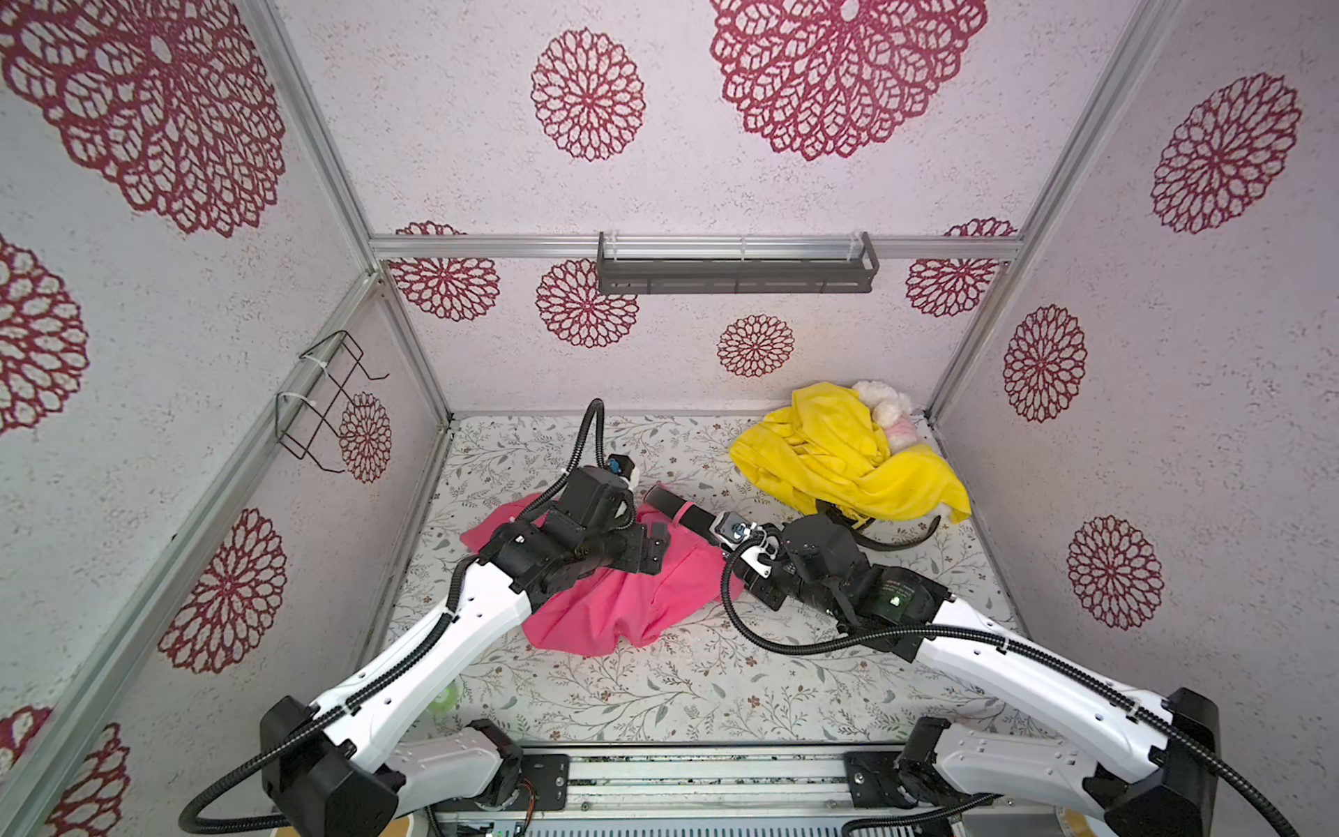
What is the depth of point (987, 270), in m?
1.006
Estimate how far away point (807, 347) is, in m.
1.140
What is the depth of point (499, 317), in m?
1.068
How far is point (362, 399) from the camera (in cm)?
95.9
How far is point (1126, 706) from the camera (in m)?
0.422
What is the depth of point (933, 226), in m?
0.937
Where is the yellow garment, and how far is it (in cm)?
(826, 448), 101.0 cm
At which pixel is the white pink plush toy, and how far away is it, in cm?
(891, 408), 102.5 cm
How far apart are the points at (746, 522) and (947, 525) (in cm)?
63.3
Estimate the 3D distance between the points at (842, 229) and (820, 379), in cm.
34.3
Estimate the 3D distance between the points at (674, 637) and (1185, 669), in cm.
70.6
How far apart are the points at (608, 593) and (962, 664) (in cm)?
47.1
